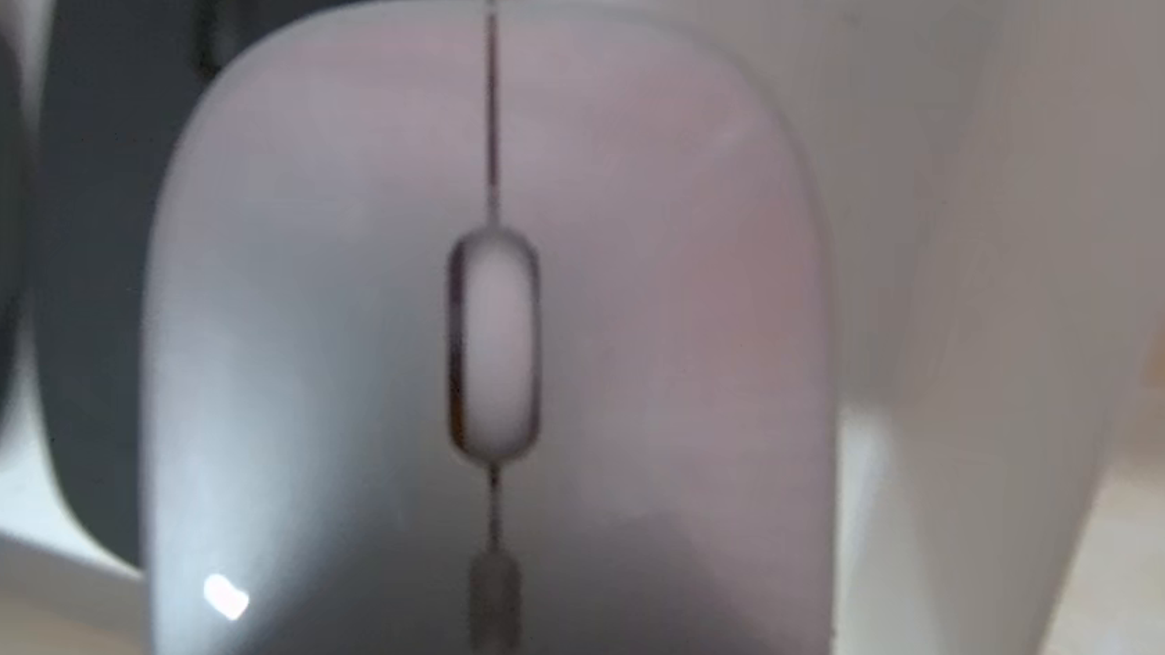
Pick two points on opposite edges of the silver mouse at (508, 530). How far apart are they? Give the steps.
Real span ≈ 5.2 cm
Endpoints: (144, 530), (832, 530)
Span in pixels = 832 − 144 = 688 px
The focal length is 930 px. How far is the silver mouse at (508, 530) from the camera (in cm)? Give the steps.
Depth = focal length × real span ÷ span in pixels = 930 × 5.2 ÷ 688 = 7.0 cm
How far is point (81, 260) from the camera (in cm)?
12.6
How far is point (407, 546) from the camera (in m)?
0.069
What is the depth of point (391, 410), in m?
0.069
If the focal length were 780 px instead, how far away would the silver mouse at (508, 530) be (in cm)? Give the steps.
Depth = focal length × real span ÷ span in pixels = 780 × 5.2 ÷ 688 = 5.9 cm
